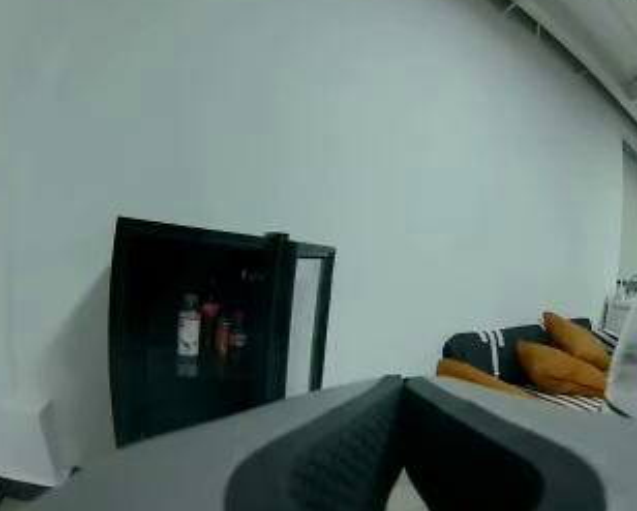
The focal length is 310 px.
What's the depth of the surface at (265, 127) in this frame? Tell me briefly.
Close to 3.6 ft.
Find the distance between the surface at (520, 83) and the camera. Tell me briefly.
About 4.9 ft from the camera.
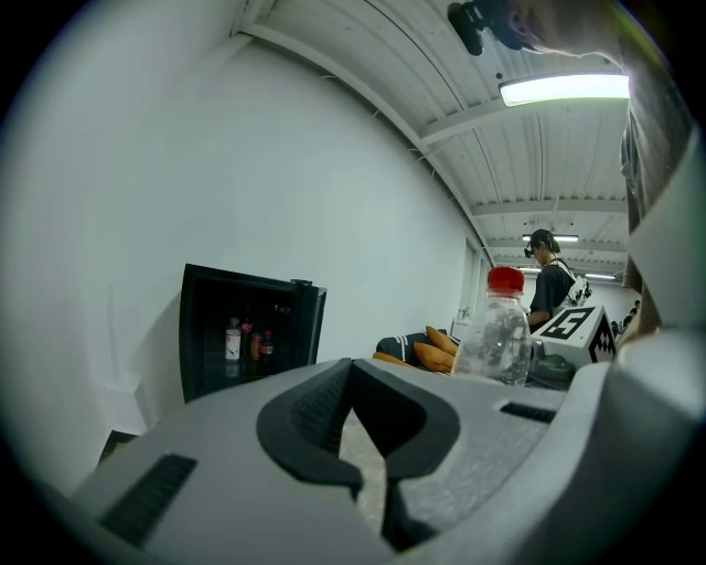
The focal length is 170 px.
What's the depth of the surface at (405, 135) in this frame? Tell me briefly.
Close to 4.9 ft.
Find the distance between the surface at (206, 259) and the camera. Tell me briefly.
About 2.0 ft from the camera.
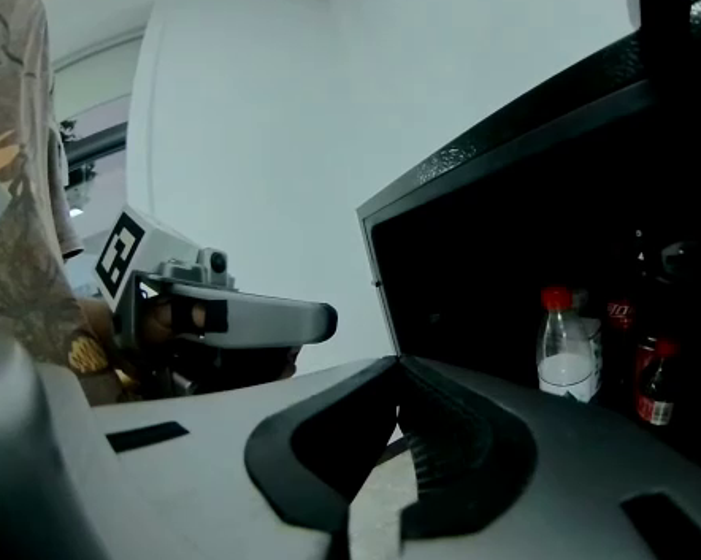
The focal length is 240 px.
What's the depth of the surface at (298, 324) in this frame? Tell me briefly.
Close to 0.5 ft.
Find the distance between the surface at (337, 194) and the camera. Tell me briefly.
About 2.4 ft from the camera.
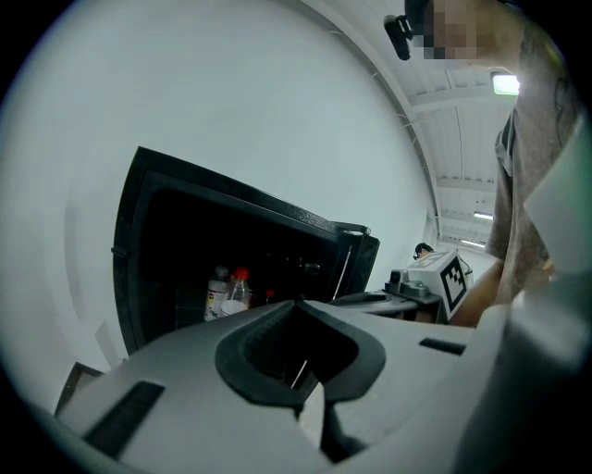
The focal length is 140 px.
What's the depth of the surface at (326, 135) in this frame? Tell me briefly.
Close to 2.2 ft.
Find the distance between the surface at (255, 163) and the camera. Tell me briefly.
About 1.7 ft from the camera.
